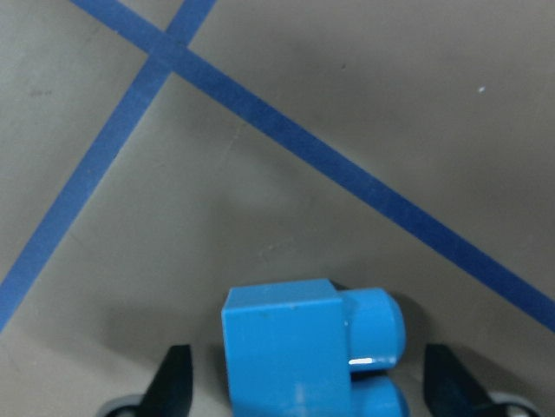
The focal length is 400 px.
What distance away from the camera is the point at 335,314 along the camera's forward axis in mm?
121

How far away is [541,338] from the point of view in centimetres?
15.6

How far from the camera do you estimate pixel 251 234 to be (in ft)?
0.498

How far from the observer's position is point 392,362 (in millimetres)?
130

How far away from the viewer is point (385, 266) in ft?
0.504

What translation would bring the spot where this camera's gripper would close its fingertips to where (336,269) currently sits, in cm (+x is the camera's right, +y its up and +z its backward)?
(0.9, 3.5, 0.7)

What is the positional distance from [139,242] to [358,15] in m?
0.118

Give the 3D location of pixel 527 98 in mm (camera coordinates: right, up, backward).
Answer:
(94, 42, -152)

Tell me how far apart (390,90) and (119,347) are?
0.463 feet

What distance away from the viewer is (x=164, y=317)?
152 millimetres

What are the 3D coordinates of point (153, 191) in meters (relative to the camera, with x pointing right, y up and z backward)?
(-0.047, 0.007, -0.150)

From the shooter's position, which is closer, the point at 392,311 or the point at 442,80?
the point at 392,311

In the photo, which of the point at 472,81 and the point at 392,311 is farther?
the point at 472,81

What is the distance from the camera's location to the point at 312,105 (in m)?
0.151

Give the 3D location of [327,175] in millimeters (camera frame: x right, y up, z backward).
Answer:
(18, 13, -152)

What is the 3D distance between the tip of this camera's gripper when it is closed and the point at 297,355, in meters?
0.042

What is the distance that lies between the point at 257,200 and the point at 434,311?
0.080 metres

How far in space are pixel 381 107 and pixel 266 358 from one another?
0.322 feet

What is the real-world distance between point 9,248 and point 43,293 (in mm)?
21

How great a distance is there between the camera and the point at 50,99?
0.148 metres

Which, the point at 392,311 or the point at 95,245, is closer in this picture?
the point at 392,311

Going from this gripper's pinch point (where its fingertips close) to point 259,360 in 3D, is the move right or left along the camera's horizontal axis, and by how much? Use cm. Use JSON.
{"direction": "left", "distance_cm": 1.8}

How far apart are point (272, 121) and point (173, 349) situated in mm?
89

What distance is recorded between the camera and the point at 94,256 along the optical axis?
151 mm
